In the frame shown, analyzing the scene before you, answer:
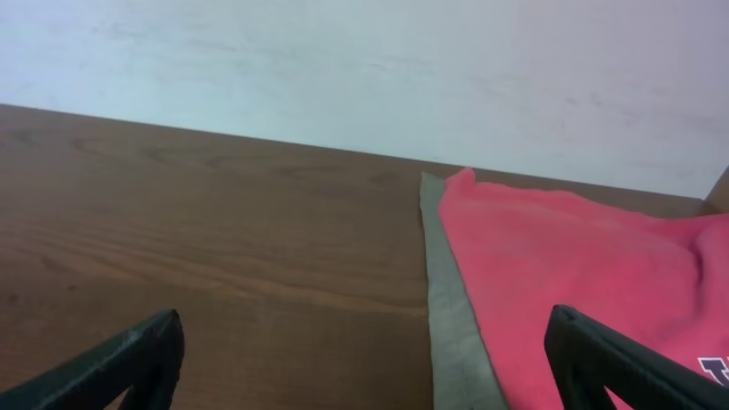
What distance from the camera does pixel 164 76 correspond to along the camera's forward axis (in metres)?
0.585

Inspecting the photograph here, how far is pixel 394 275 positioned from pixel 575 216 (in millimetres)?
268

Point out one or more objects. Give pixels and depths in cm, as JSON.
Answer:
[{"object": "T-shirt", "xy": [568, 273], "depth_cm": 33.9}, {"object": "pale wall", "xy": [365, 68], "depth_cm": 55.9}]

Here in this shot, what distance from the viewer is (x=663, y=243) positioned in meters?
0.392

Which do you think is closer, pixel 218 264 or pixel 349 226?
pixel 218 264

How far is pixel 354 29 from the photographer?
53.2 centimetres

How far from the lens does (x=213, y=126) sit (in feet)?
2.041

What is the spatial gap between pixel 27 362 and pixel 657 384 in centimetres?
34.2

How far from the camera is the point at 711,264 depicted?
0.341 metres

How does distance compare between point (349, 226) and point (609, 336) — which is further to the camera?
point (349, 226)

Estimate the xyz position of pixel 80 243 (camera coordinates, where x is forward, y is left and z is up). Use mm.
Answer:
(354, 271, -38)

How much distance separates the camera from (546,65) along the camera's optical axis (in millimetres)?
538

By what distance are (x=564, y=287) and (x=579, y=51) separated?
0.381 m

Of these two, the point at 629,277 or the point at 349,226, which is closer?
the point at 629,277

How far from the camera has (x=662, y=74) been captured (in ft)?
1.749

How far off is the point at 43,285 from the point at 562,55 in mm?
662

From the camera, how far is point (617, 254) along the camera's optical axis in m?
0.364

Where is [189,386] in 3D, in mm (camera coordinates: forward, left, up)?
(247, 116, -124)
